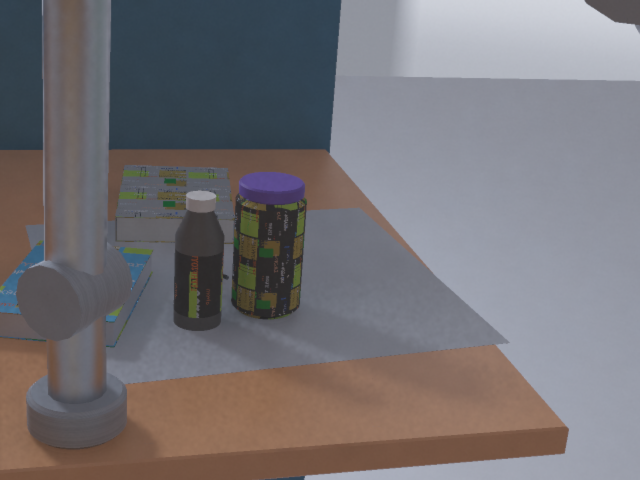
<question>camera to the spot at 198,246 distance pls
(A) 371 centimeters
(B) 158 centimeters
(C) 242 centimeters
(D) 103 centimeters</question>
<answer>D</answer>
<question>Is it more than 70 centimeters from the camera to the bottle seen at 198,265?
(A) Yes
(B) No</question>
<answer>A</answer>
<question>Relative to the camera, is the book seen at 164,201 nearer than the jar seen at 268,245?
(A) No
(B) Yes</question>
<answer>A</answer>
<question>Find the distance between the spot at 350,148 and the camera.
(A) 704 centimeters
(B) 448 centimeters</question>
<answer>B</answer>
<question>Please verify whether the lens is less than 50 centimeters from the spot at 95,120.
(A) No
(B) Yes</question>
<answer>A</answer>
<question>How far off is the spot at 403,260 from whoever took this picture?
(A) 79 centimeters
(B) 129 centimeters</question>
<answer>B</answer>
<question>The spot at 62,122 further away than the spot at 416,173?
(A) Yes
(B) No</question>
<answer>B</answer>
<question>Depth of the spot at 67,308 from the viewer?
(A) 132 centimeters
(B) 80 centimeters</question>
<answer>B</answer>
